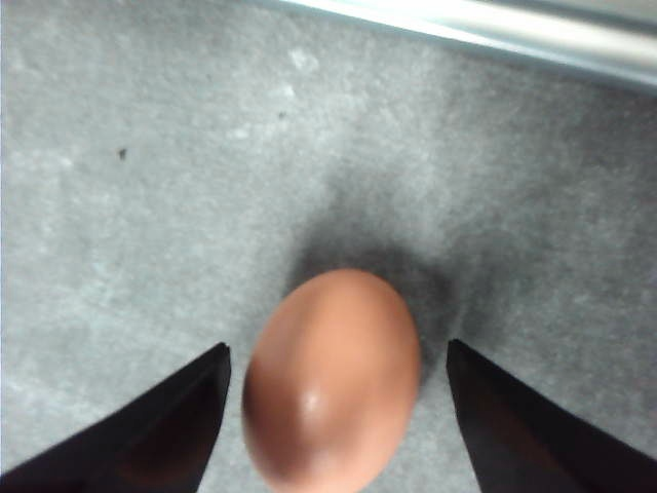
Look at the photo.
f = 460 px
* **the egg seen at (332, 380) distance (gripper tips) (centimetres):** 2.1
